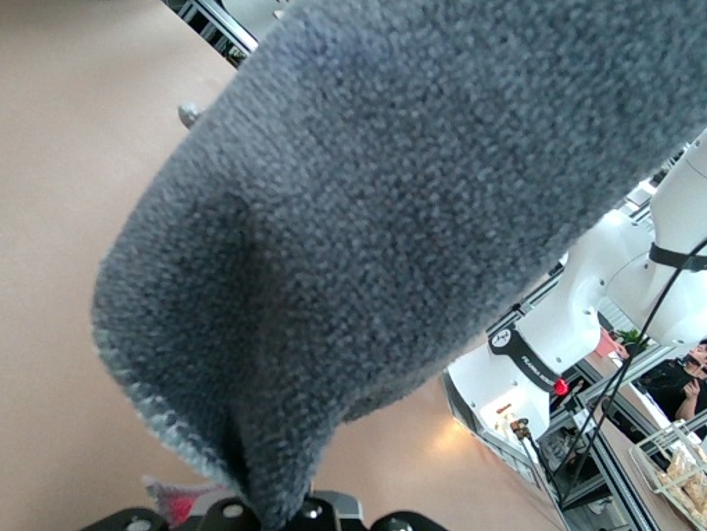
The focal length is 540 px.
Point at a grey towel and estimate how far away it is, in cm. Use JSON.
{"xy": [467, 92], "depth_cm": 9.1}
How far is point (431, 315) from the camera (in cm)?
10.4
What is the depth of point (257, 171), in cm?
9.8
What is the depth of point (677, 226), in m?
0.708
